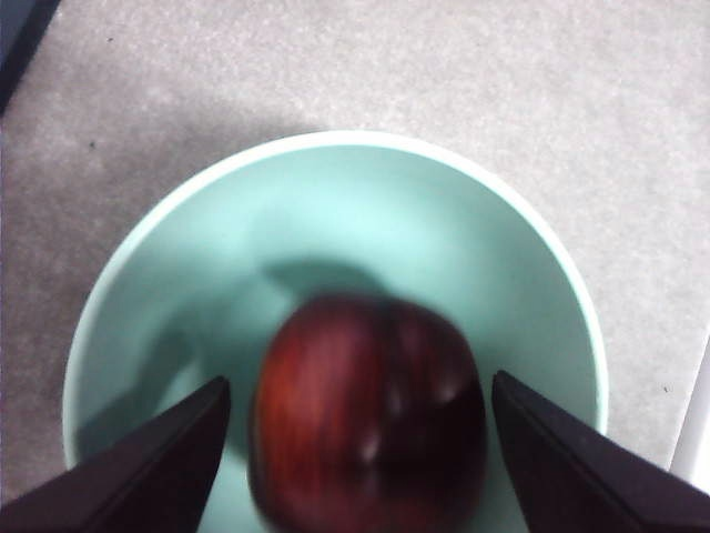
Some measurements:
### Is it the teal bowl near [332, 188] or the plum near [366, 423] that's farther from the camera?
The teal bowl.

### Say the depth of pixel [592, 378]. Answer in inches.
4.7 in.

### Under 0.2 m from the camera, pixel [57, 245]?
Yes.

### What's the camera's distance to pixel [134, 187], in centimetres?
16.1 cm.

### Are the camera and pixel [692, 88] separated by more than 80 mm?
Yes.

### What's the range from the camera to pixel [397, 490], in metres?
0.103 m.

